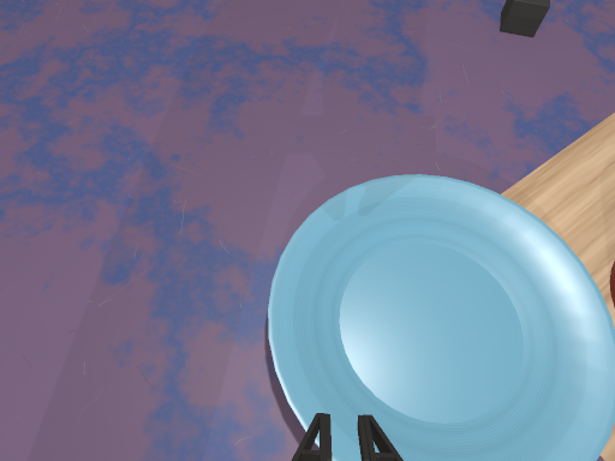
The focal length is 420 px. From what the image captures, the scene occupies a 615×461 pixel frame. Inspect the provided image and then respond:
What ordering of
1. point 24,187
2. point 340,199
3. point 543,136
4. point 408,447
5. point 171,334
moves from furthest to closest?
point 543,136 > point 24,187 > point 340,199 > point 171,334 > point 408,447

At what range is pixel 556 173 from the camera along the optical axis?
31.5 cm

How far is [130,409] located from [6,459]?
0.205 ft

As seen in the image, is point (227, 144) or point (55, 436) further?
point (227, 144)

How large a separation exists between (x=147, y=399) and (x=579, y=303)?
0.827 feet

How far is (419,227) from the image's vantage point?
0.279m

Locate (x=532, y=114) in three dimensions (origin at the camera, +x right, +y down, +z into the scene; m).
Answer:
(0.186, -0.096, 0.345)

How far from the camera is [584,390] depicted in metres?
0.220

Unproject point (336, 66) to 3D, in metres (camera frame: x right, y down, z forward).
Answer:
(0.026, -0.144, 0.368)

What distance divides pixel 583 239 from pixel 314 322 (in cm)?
19.6

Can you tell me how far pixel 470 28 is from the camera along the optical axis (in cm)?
40.0

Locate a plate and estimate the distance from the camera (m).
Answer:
[442, 327], 0.250 m

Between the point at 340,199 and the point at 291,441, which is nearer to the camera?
the point at 291,441

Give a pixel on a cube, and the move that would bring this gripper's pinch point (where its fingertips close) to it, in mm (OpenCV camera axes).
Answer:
(523,16), offset (184, -258, 243)

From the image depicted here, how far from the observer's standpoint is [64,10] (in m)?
0.398

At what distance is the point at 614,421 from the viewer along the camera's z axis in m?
0.207

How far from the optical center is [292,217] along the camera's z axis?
0.290 m

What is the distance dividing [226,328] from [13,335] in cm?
12.4

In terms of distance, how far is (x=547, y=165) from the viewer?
0.319m
